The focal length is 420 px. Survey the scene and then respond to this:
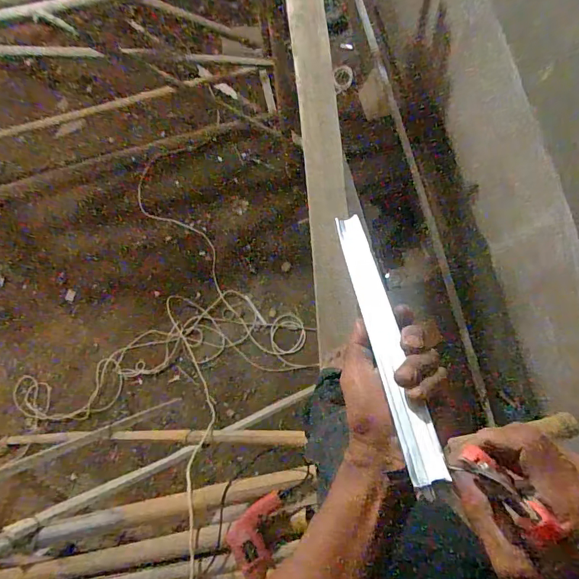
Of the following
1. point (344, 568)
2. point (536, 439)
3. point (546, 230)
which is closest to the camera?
point (536, 439)

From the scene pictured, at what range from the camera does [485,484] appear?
25.1 cm

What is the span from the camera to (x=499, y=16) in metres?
0.424

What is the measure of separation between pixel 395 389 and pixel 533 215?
0.888ft

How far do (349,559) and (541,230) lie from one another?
0.375 metres

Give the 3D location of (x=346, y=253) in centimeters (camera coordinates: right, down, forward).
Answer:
(5.8, -3.7, 43.2)

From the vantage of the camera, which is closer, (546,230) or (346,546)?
(346,546)

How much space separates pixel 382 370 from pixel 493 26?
371 mm

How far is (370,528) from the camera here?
11.97 inches

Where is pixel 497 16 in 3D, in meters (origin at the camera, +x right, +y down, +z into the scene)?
(0.210, -0.276, 0.424)

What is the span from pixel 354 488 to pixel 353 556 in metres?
0.044

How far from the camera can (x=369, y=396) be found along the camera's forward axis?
0.347 meters

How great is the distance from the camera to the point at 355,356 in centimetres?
36.7

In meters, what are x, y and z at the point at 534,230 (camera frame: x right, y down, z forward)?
(0.265, -0.064, 0.453)

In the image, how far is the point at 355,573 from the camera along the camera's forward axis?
0.292m

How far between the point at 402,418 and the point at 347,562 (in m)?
0.107

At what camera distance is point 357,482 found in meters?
0.317

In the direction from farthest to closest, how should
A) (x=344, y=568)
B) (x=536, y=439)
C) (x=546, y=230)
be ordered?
(x=546, y=230) → (x=344, y=568) → (x=536, y=439)

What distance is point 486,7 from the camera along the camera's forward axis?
1.409 feet

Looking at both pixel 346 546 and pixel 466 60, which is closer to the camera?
pixel 346 546

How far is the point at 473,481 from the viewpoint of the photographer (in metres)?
0.256

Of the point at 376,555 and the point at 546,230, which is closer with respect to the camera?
the point at 376,555
